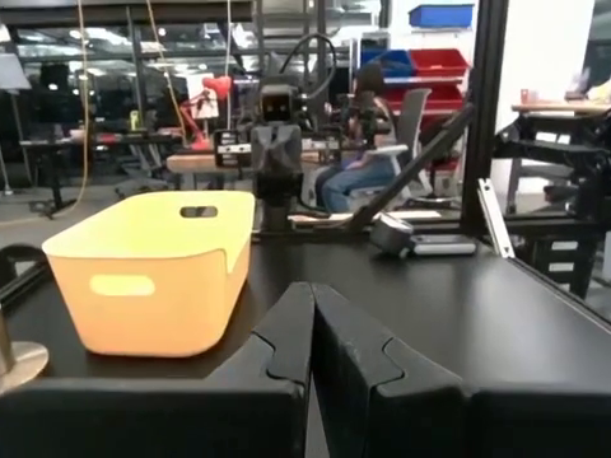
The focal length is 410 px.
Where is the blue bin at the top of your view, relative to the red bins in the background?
The blue bin at the top is above the red bins.
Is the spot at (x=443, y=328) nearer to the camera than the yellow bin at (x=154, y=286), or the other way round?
Of the yellow bin at (x=154, y=286) and the spot at (x=443, y=328), the one in front from the camera's view is the yellow bin at (x=154, y=286).
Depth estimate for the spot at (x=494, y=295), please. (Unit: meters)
The camera sees the spot at (x=494, y=295) at a depth of 0.59 metres.
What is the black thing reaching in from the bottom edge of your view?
Your own gripper
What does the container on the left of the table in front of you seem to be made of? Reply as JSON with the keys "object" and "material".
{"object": "container", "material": "plastic"}
